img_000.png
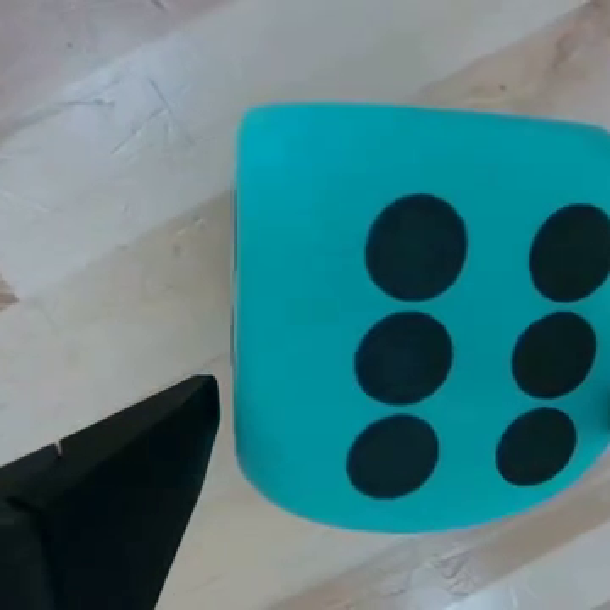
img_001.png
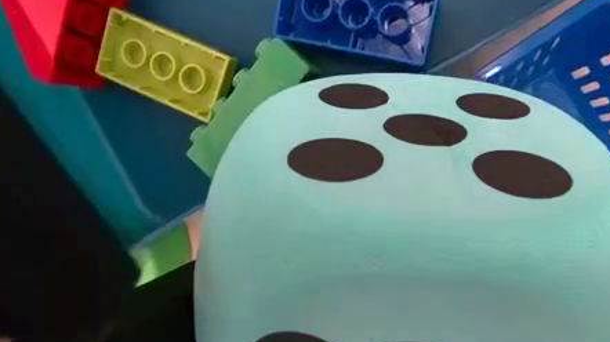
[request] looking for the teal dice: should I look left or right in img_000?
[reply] Right.
